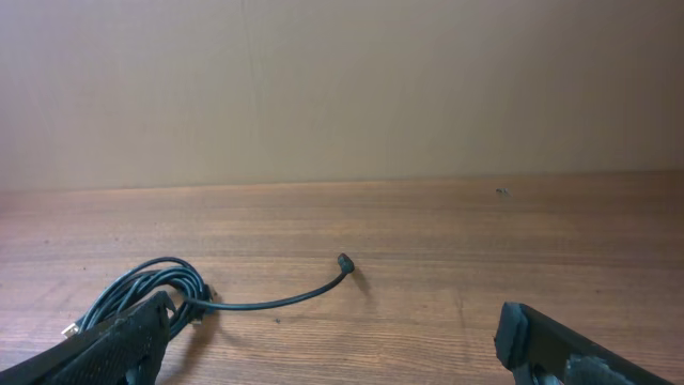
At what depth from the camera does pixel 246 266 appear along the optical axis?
42.9cm

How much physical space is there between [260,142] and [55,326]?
38.6cm

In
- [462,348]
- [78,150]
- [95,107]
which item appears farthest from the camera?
[78,150]

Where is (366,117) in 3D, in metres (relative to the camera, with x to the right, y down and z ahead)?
(0.046, -0.125, 0.585)

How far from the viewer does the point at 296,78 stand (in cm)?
56.9

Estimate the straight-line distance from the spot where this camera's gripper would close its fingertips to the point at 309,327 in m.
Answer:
0.257

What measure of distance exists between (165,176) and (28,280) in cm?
28.7

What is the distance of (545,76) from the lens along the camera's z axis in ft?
1.717

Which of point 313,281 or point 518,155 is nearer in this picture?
point 313,281

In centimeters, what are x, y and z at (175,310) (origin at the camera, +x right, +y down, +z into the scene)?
(-17.2, 12.6, 36.4)

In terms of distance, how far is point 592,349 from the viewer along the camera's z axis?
0.067m

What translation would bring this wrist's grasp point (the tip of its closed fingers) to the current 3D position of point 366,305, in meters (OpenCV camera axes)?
(0.028, 0.081, 0.258)

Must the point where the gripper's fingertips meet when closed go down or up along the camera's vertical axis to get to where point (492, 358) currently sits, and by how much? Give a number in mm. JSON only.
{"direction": "down", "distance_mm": 104}

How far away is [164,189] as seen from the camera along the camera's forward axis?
67.9 cm

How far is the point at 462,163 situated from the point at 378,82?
0.200m

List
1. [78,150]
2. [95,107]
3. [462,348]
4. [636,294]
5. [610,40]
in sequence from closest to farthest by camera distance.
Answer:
1. [462,348]
2. [636,294]
3. [610,40]
4. [95,107]
5. [78,150]

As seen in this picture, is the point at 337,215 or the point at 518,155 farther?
the point at 518,155

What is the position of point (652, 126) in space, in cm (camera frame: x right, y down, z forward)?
(49.2, -10.1, 53.8)

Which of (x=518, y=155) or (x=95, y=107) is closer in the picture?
(x=518, y=155)

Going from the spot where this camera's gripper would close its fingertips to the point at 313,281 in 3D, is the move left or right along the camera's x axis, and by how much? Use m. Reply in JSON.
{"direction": "left", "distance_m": 0.028}

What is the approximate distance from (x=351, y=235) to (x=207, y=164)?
345 mm

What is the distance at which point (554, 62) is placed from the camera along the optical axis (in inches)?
20.22

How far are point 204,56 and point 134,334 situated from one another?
58.2 centimetres

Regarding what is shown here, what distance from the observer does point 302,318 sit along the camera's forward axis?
0.344 m

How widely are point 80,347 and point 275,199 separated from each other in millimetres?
532

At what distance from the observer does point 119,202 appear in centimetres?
64.0

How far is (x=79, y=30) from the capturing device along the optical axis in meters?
0.575
